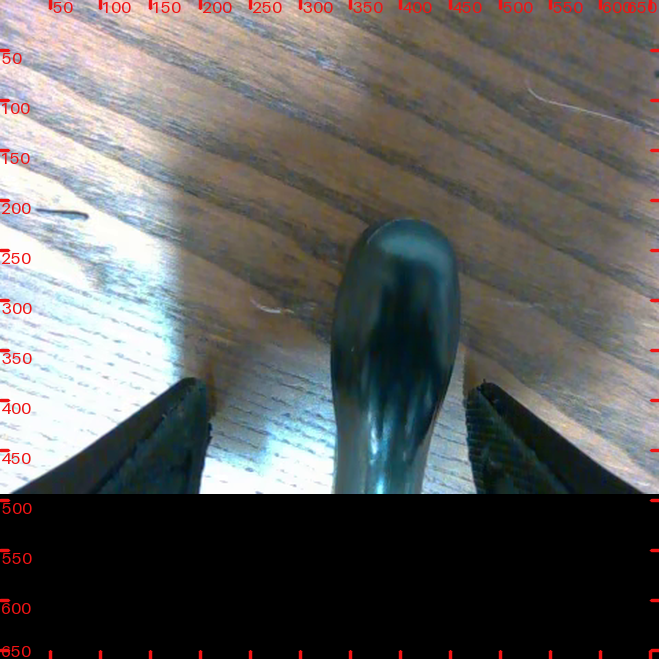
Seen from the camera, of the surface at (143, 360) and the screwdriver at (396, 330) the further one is the surface at (143, 360).
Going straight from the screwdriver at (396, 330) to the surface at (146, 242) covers 2 inches.
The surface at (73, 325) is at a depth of 4 inches.
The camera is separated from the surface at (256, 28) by 3 inches.
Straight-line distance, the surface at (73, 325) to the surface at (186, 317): 1 inch.
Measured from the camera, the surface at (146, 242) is 4 inches away.
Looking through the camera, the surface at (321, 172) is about 4 inches away.
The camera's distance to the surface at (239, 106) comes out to 3 inches.
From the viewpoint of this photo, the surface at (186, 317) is 4 inches away.
